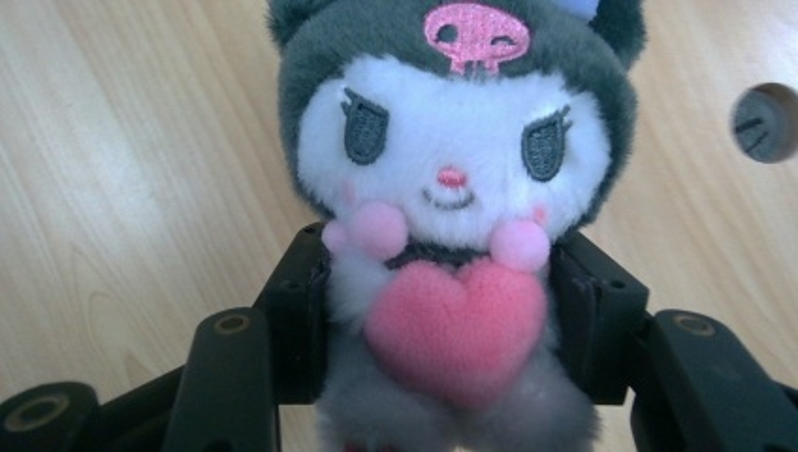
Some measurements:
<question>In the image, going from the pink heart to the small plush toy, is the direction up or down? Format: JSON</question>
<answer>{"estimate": "up"}</answer>
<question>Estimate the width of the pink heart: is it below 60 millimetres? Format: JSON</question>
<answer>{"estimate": true}</answer>
